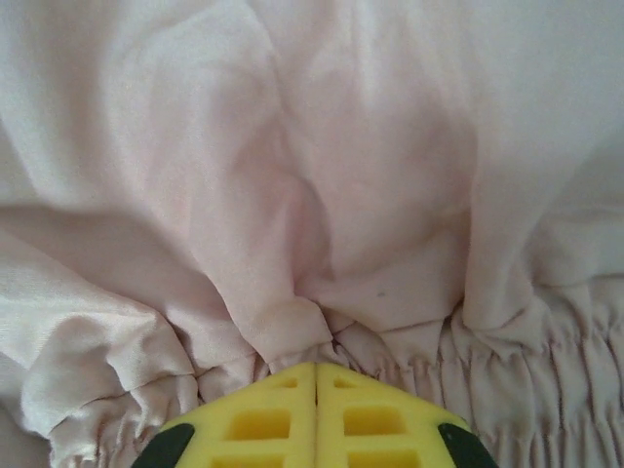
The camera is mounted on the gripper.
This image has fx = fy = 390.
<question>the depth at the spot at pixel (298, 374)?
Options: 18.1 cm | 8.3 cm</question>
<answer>8.3 cm</answer>
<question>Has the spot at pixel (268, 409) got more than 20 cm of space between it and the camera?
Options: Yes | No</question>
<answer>No</answer>
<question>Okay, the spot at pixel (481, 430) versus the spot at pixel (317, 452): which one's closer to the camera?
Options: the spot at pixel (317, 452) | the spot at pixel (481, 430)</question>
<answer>the spot at pixel (317, 452)</answer>
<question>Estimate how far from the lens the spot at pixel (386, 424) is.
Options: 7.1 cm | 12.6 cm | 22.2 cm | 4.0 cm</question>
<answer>7.1 cm</answer>
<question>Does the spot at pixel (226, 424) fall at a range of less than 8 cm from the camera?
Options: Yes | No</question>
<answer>Yes</answer>
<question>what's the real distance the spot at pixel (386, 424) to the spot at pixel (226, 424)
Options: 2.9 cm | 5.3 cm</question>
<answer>2.9 cm</answer>
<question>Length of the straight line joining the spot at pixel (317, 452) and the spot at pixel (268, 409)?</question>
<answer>1.6 cm</answer>
